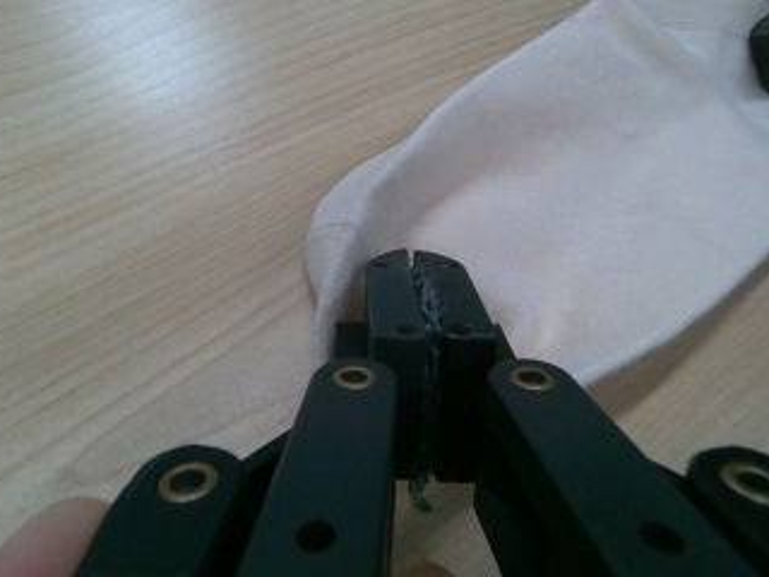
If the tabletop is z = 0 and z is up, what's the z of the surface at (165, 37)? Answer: around 0.0 inches
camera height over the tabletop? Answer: around 4.0 inches
